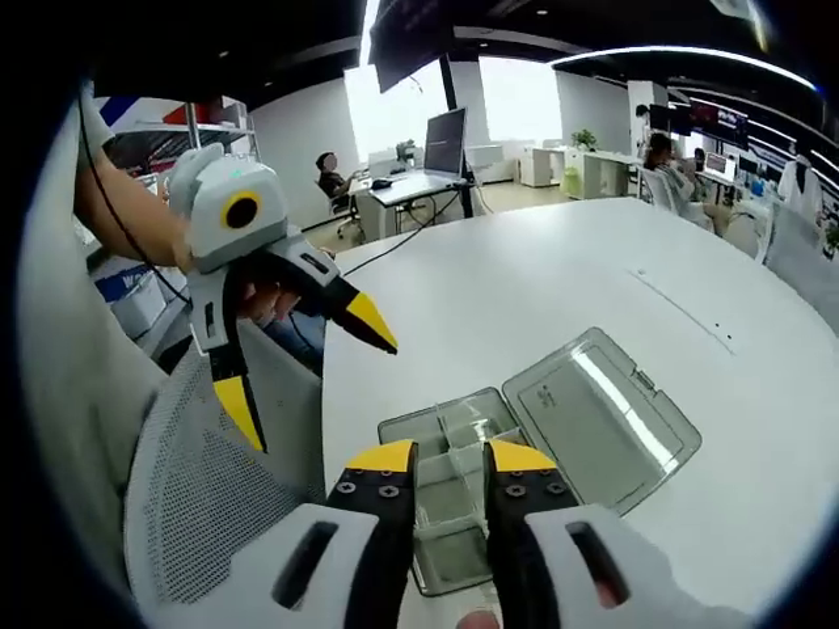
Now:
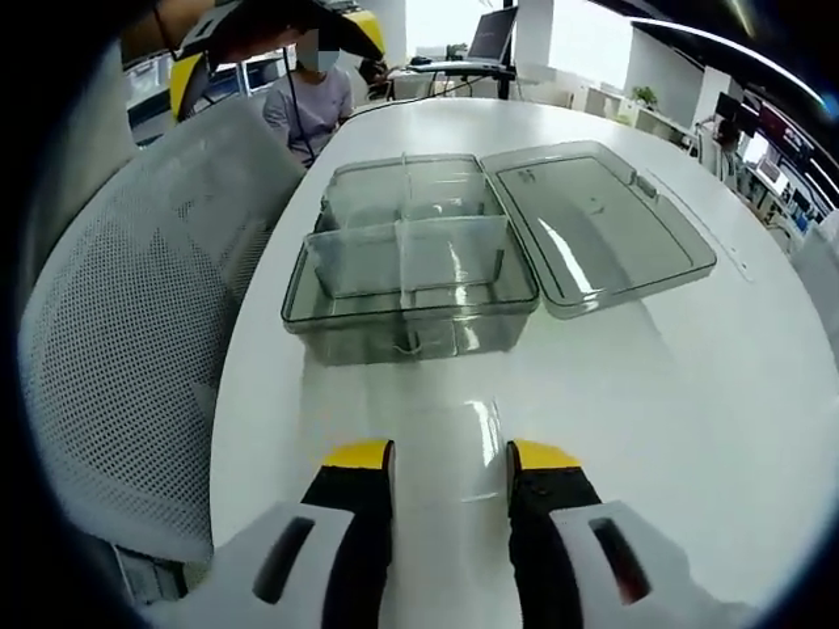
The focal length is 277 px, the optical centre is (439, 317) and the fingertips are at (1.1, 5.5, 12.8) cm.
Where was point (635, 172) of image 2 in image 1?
[635, 367]
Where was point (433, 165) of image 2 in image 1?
[462, 404]
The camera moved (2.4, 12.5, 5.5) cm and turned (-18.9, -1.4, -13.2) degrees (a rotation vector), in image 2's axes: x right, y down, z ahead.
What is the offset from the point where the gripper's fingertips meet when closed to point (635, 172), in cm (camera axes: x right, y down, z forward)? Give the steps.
Same point in image 1: (635, 367)
Lens distortion: too large to triangulate
Estimated depth ≈ 15.1 cm
Right of the camera ≈ 15.0 cm
Down from the camera ≈ -11.2 cm
From the fingertips = (right, down, depth) − fingertips = (15.0, -11.2, 15.1) − (1.1, 5.5, 12.8) = (13.9, -16.7, 2.3) cm
Between the fingers? no
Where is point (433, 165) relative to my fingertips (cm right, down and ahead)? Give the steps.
Same point in image 1: (462, 404)
Lens distortion: too large to triangulate
Estimated depth ≈ 20.5 cm
Right of the camera ≈ -0.6 cm
Down from the camera ≈ -12.6 cm
From the fingertips = (right, down, depth) − fingertips = (-0.6, -12.6, 20.5) − (1.1, 5.5, 12.8) = (-1.7, -18.1, 7.7) cm
Between the fingers? no
